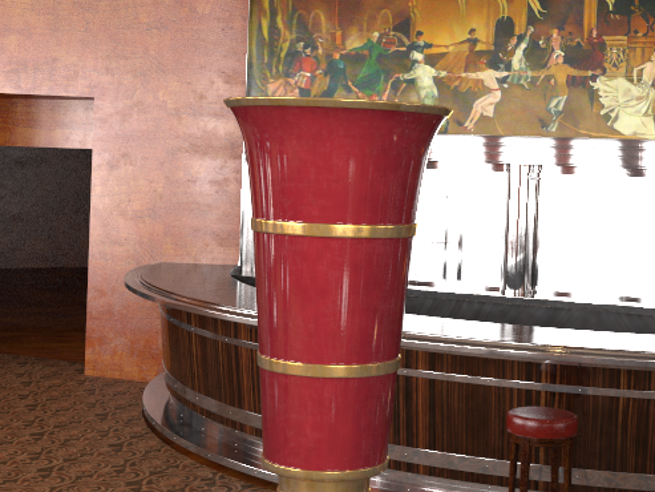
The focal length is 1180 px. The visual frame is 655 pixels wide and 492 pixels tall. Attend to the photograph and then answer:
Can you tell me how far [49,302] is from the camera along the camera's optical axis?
1623 cm

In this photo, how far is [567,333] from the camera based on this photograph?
21.4 ft

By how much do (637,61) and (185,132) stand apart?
12.7 feet

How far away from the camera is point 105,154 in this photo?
1047cm

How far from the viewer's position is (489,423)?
6369mm

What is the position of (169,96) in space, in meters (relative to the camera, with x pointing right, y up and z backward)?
(-1.35, 1.29, -10.18)

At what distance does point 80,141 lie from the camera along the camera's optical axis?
11130mm

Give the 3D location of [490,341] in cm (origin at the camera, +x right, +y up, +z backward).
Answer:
(86, -50, -617)

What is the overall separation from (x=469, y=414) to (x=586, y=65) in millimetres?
3645

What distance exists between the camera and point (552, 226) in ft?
30.6

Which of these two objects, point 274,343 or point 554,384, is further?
point 554,384

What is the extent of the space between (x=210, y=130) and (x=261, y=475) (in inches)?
153

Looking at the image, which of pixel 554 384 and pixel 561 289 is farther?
pixel 561 289

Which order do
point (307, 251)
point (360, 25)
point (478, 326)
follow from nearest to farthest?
1. point (307, 251)
2. point (478, 326)
3. point (360, 25)

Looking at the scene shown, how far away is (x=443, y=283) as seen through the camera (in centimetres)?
973

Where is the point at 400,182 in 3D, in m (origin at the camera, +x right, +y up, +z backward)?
(0.12, 0.10, -1.91)

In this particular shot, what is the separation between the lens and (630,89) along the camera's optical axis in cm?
882

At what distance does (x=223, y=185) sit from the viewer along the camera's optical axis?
10.2 metres

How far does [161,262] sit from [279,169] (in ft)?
27.7

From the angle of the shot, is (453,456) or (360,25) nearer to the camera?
(453,456)

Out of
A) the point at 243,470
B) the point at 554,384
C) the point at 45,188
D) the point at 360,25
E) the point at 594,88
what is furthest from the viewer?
the point at 45,188

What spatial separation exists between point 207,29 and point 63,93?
4.71 ft

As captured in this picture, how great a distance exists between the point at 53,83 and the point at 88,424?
332cm
